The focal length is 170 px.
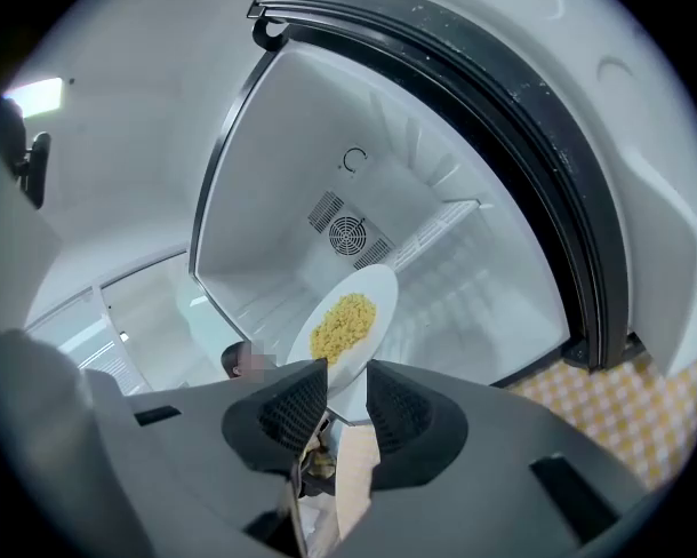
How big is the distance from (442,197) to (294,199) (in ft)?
0.912

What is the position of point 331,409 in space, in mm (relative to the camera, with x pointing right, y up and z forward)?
(-31, -250, 283)

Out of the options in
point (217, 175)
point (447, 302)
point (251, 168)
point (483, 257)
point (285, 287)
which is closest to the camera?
point (217, 175)

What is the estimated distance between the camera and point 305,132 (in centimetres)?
19.6

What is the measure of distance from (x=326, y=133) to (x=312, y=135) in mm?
29

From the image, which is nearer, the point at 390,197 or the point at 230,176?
the point at 230,176

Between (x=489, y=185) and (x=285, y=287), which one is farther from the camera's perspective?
(x=285, y=287)

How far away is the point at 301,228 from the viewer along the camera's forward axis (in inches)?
15.19

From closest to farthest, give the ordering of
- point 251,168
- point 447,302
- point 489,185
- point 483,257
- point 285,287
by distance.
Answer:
point 489,185
point 251,168
point 483,257
point 447,302
point 285,287

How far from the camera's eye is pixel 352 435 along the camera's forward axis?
0.323 metres

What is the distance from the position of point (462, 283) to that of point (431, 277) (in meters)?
0.065

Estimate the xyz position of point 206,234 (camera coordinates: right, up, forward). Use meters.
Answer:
(-0.217, 0.067, 0.214)

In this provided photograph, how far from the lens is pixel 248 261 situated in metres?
0.357

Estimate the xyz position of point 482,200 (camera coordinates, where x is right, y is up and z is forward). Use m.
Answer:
(0.114, 0.066, 0.117)

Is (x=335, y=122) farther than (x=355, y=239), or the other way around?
(x=355, y=239)

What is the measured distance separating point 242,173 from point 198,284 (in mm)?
231

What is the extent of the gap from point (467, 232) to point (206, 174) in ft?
1.370

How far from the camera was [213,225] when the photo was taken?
212mm

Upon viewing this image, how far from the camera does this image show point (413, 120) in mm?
99

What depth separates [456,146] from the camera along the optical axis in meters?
0.092

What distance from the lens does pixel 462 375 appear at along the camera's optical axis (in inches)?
7.48

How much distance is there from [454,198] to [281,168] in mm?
249

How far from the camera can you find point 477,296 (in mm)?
272
